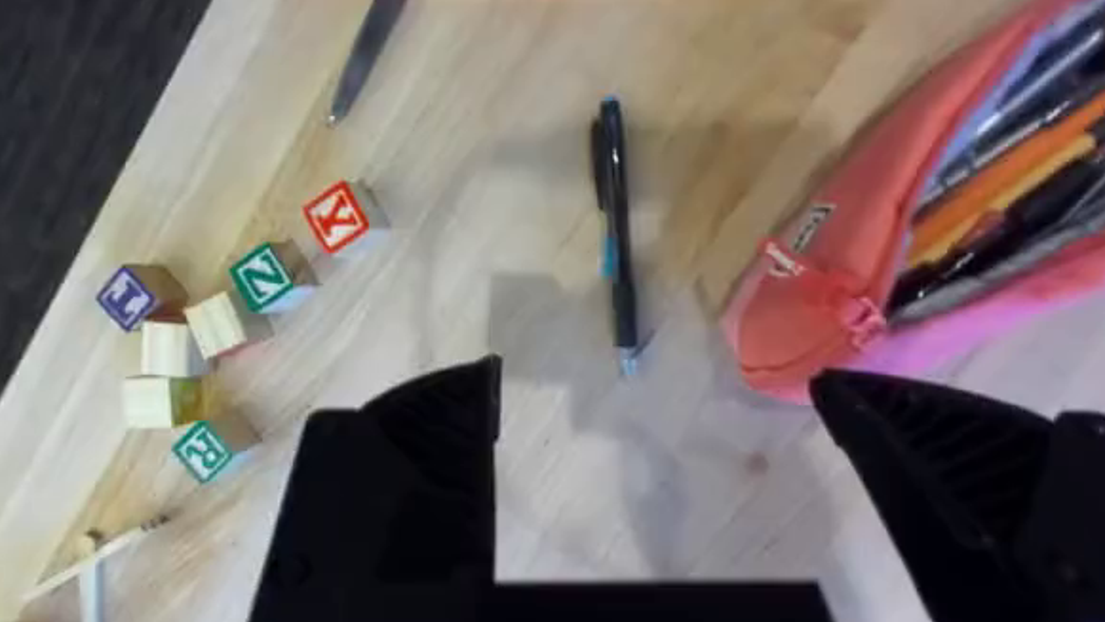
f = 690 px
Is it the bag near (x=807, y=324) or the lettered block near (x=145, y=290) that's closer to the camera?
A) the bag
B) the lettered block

A)

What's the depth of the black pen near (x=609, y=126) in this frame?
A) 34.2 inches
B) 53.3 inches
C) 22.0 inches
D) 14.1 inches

D)

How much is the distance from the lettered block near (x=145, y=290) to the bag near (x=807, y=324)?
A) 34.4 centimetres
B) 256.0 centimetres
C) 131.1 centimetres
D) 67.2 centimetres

A)

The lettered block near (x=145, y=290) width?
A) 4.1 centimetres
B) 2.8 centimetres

A)

